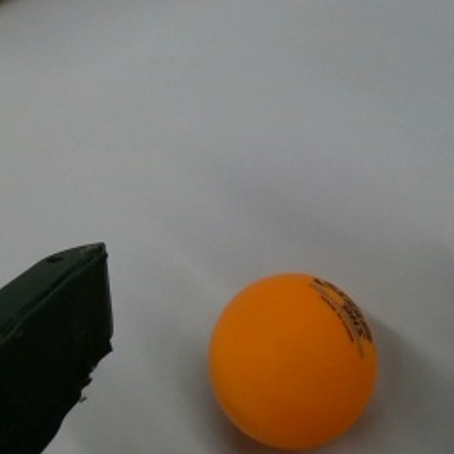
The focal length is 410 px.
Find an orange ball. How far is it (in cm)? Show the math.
Location: (292, 354)
Edges: (209, 361), (375, 361)
Apparent span = 375 − 209 = 166 px
Real span ≈ 3.7 cm
Depth = focal length × real span ÷ apparent span = 410 × 3.7 ÷ 166 = 9.1 cm
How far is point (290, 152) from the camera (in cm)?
16.4
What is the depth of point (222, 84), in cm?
19.1
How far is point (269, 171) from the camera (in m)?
0.159
